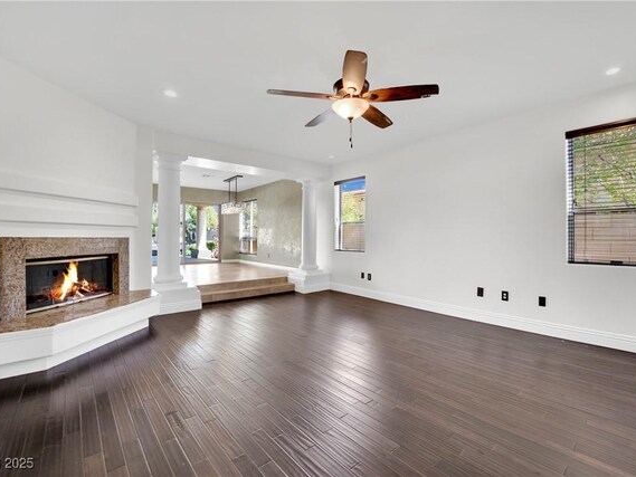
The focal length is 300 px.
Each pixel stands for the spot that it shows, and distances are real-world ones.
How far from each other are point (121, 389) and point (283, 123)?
11.5 feet

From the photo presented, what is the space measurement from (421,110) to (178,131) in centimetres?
354

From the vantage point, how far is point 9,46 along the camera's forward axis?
263cm

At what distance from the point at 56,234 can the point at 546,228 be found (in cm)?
568

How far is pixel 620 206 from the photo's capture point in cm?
310

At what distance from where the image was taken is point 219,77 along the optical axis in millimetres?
3043

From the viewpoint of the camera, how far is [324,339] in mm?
3577

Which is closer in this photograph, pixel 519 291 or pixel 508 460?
pixel 508 460

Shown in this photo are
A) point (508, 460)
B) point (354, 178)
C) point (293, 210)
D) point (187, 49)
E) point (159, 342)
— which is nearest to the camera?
point (508, 460)

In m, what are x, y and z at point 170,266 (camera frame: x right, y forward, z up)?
(-2.36, 4.90, -0.45)

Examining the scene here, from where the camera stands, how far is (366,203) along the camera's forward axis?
603 cm

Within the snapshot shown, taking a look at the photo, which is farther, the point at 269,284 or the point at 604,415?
the point at 269,284

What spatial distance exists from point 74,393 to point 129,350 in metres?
0.89

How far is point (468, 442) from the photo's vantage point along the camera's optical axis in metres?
1.74

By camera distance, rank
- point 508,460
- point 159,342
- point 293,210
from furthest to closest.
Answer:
1. point 293,210
2. point 159,342
3. point 508,460

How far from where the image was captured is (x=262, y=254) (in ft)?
31.4

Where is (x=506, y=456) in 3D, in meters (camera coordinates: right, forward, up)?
(1.05, 1.62, -1.21)

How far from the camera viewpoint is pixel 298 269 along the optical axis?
6.85 meters

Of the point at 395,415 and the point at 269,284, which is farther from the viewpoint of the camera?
the point at 269,284

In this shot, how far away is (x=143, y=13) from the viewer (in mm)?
2197

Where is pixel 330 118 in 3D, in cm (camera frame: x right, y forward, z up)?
(17, 405, 162)

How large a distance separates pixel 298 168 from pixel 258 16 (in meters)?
4.10

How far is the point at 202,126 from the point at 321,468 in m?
4.35
